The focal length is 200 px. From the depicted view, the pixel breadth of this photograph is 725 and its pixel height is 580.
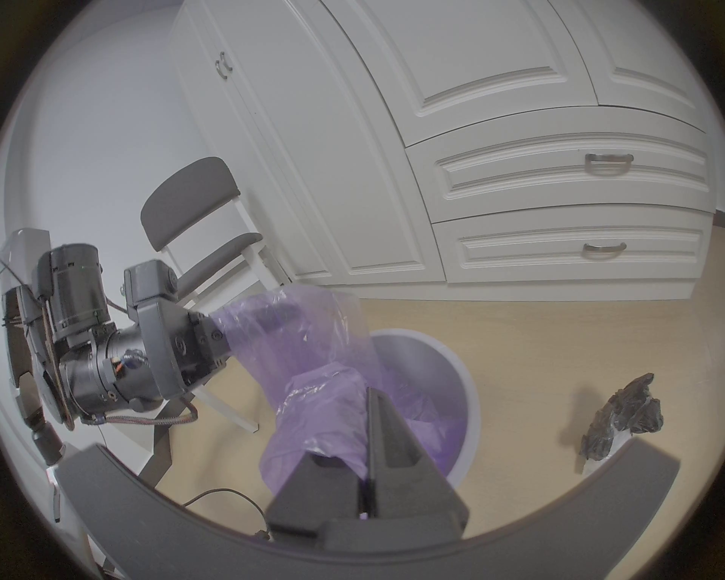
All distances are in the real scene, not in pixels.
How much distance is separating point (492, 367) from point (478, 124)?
0.48 meters

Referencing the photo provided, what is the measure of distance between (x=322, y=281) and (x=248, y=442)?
68.1 centimetres

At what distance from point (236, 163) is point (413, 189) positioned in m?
0.74

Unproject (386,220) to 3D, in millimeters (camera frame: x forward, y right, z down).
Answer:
(505, 68, -187)

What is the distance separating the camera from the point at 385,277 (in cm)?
64.9

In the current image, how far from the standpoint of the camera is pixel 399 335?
24.7 cm

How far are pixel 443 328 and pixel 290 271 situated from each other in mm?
786

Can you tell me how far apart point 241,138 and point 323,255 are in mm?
554

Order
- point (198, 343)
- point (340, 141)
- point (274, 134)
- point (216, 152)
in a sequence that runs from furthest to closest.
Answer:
point (216, 152) > point (274, 134) > point (340, 141) > point (198, 343)

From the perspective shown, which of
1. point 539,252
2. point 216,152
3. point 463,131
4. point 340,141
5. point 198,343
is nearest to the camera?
point 198,343

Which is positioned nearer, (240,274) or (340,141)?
(240,274)

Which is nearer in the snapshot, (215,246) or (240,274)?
(240,274)

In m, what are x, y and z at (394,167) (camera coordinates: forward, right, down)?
(0.397, 0.075, -0.279)

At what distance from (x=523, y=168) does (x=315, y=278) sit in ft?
2.72

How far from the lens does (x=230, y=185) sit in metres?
0.55

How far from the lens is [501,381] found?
0.32m

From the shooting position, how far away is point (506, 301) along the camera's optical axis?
468 mm

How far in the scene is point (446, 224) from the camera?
42.2 cm

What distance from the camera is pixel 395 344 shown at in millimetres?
258

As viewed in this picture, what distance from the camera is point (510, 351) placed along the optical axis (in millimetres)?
363

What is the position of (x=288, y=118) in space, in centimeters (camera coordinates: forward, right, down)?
(41.5, -20.4, -47.9)

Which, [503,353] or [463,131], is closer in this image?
[463,131]

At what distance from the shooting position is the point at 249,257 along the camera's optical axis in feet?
1.15
